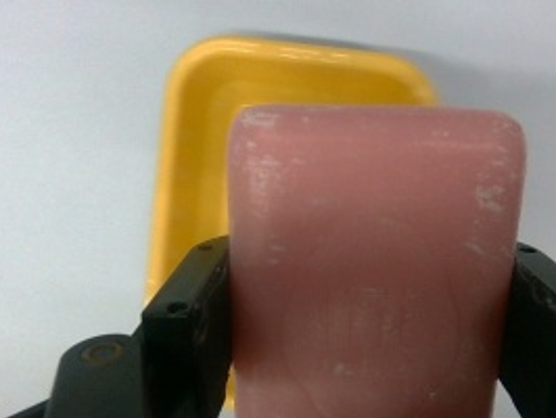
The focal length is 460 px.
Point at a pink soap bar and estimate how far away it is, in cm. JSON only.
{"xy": [375, 189], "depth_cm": 6.7}
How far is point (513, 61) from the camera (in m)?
0.179
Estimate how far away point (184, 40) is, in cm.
18.6
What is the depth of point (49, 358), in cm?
20.8
